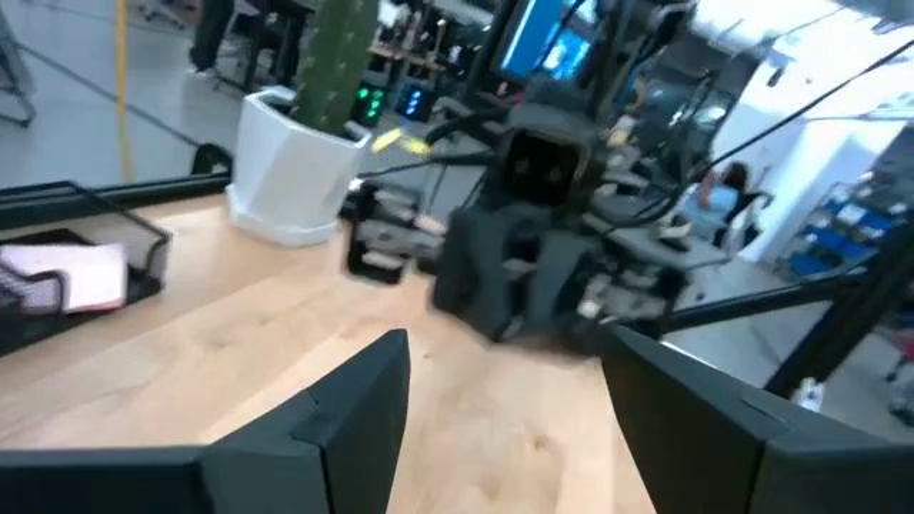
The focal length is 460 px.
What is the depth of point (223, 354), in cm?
35.1
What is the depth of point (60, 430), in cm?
25.5
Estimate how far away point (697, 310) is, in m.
0.557
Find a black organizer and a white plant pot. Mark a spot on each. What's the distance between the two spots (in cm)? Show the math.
Black organizer: pixel (100, 223), depth ≈ 38.1 cm
White plant pot: pixel (296, 163), depth ≈ 48.1 cm
Difference across the image ≈ 14.7 cm
Depth difference = 48.1 - 38.1 = 10.0 cm
Distance = sqrt(difference across the image^2 + depth difference^2) = sqrt(14.7^2 + 10.0^2) = 17.8 cm
